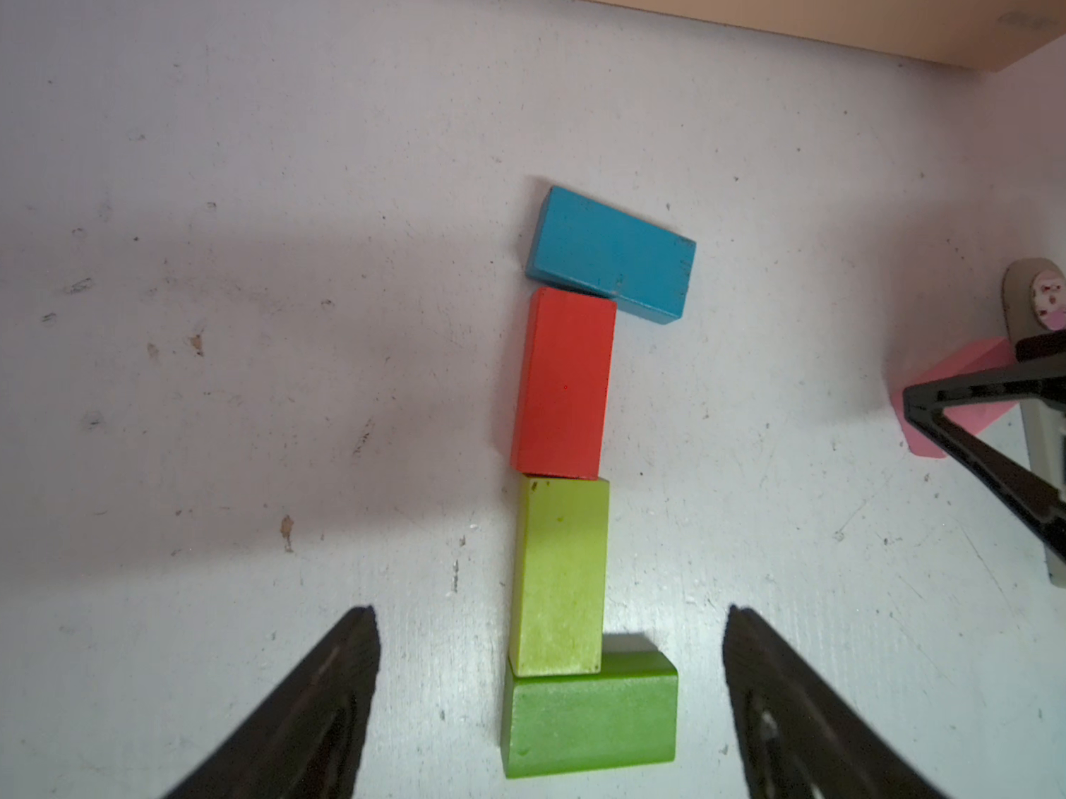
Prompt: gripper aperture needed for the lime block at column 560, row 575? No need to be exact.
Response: 3 centimeters.

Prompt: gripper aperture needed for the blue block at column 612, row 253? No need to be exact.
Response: 3 centimeters.

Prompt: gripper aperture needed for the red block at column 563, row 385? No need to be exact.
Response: 3 centimeters.

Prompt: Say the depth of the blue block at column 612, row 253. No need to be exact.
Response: 17 centimeters.

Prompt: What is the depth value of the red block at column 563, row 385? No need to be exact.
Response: 16 centimeters.

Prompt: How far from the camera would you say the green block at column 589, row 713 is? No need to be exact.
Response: 16 centimeters.

